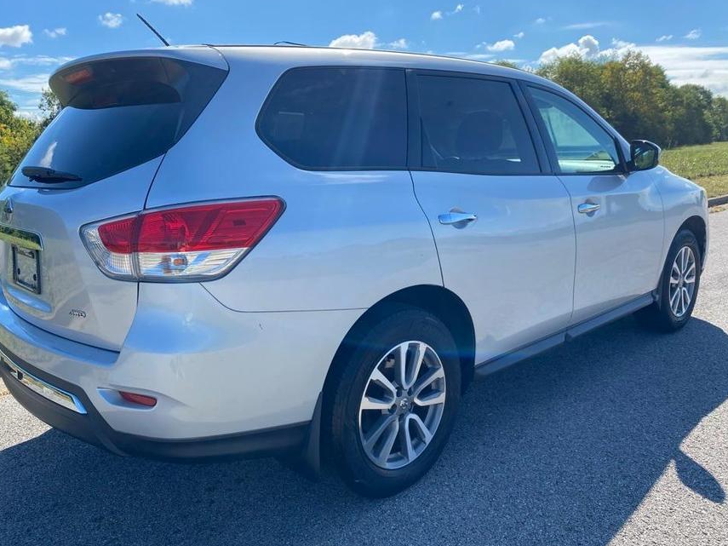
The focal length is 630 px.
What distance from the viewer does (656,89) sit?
231ft

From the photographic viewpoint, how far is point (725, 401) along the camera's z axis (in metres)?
3.68

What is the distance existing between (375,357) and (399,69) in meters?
1.32

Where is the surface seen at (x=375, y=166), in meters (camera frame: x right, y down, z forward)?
(0.05, -0.44, 2.60)

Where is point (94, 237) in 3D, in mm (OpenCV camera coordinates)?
(-916, -121, 2124)

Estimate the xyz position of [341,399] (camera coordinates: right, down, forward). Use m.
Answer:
(-0.09, 0.49, 2.43)

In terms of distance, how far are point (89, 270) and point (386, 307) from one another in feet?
3.69

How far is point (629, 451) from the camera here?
3.11 meters

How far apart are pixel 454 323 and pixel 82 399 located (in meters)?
1.62

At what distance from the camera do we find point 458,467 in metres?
3.00

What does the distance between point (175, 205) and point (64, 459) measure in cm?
179

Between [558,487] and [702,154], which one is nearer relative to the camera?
[558,487]

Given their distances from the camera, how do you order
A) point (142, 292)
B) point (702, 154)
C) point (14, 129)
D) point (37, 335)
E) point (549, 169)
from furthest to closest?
point (14, 129) > point (702, 154) > point (549, 169) > point (37, 335) > point (142, 292)

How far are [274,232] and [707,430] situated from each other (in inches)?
102

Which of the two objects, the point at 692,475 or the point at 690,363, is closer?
the point at 692,475

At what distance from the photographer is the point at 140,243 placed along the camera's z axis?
2045mm

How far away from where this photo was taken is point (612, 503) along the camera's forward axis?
2684mm

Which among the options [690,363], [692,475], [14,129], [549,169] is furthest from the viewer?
[14,129]

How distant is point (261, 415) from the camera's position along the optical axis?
7.34ft

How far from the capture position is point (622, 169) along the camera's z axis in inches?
157

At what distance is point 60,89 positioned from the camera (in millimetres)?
2755

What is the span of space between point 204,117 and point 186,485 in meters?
1.69
